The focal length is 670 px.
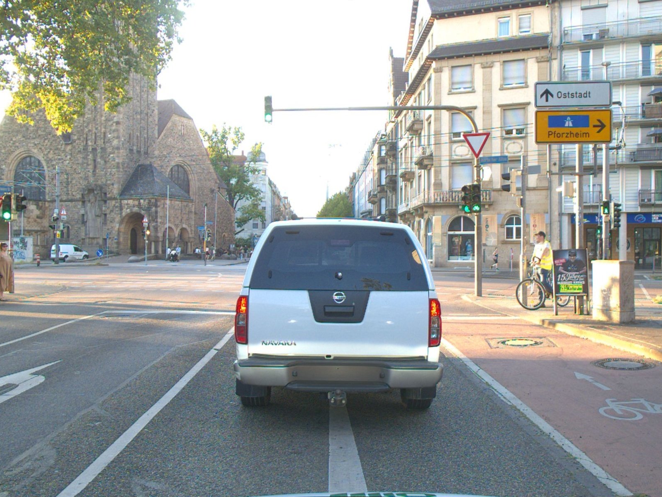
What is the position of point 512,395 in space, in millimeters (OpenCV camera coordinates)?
(1925, 1482, 7051)

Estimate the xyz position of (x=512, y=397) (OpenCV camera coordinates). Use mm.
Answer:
(1906, 1490, 6970)

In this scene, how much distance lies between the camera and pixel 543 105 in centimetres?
1312

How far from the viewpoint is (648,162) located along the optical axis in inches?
1772

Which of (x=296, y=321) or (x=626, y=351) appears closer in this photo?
(x=296, y=321)

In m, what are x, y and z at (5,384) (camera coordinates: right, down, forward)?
(-3.62, 1.45, 7.55)

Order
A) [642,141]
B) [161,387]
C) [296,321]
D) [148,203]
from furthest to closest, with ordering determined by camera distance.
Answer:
[148,203] → [642,141] → [161,387] → [296,321]

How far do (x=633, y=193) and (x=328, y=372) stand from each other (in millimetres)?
45934

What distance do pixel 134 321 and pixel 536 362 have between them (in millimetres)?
8018

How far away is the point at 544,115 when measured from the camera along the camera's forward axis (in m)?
13.1

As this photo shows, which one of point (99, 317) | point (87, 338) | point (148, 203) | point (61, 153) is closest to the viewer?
point (87, 338)

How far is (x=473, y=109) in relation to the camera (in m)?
50.2

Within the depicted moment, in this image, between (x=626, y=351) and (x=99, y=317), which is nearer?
(x=626, y=351)

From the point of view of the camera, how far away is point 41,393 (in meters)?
7.17

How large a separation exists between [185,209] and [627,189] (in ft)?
165

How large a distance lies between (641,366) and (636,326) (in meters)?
3.02

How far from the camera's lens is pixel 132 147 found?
79.2 metres

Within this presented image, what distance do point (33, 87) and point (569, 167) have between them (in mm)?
36304

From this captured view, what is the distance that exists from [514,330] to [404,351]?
6.82 metres

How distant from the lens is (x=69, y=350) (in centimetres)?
1004

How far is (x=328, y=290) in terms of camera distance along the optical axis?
215 inches

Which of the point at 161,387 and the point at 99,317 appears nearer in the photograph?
the point at 161,387

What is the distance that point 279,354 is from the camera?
18.0ft
